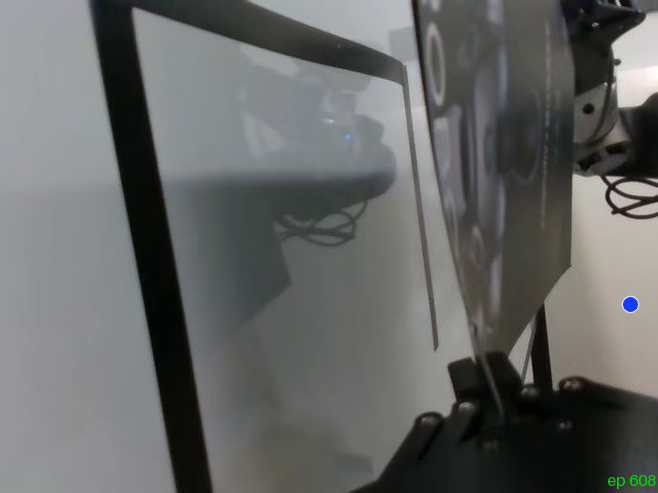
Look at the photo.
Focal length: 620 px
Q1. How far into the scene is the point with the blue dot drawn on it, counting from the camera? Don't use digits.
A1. One hundred twenty-eight centimetres

